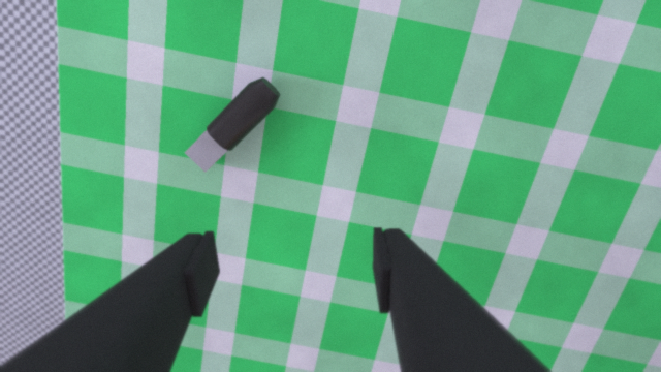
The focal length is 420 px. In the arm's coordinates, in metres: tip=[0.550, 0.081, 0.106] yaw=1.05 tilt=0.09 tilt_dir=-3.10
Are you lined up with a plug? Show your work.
Plug: at (234, 123)
Going straight down, the gripper lands at: (324, 139)
Error right in the image ≈ -0.040 m
Error up in the image ≈ 0.012 m
Image right, in the arm's axes = (cos(yaw), sin(yaw)) = (cos(1.05), sin(1.05)) = (0.498, 0.867)
Image up, in the arm's axes = (-sin(yaw), cos(yaw)) = (-0.867, 0.498)
Move = error right × image right + error up × image up = -0.040 × (0.498, 0.867) + 0.012 × (-0.867, 0.498) = (-0.030, -0.029) m
Goal = tip + move = (0.550, 0.081) + (-0.030, -0.029) = (0.520, 0.052) m
Distance to move = √((-0.030)² + (-0.029)²) = 0.042 m
Lined up (within 0.02 m)? 0.042 ≥ 0.02, so no
